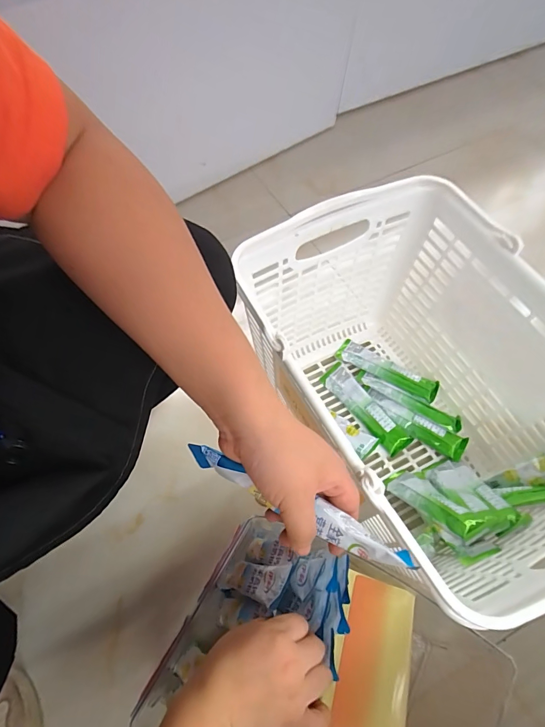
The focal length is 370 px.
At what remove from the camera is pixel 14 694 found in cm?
34.8

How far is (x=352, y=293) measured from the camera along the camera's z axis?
0.601 m

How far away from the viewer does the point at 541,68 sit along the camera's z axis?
3.354 ft

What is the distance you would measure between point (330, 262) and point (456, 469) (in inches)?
12.97

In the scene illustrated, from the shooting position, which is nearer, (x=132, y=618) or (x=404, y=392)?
(x=132, y=618)

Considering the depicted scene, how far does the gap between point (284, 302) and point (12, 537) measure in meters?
0.412

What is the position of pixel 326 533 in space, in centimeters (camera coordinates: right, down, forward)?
(3.6, 11.6, 23.8)

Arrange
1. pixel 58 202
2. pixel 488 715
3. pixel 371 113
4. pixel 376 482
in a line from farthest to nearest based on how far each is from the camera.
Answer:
pixel 371 113 → pixel 488 715 → pixel 376 482 → pixel 58 202

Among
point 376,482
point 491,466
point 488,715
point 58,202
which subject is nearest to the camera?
point 58,202

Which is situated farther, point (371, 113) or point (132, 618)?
point (371, 113)

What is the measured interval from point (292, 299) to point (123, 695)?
556mm

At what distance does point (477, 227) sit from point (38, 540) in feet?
1.813

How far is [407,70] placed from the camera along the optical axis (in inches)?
47.86

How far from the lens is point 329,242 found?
1.650 ft

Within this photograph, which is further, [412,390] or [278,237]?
[412,390]

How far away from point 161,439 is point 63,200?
37.5cm

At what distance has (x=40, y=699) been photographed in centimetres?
37.5

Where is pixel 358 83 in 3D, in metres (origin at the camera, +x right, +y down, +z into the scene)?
(0.219, -0.720, 1.154)

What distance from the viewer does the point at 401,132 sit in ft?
3.095

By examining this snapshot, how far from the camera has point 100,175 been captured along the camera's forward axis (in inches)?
8.71

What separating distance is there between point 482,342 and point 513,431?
126 mm

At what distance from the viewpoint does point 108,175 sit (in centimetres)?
22.3

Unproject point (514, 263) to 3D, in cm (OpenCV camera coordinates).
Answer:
(26.4, -10.2, 45.8)
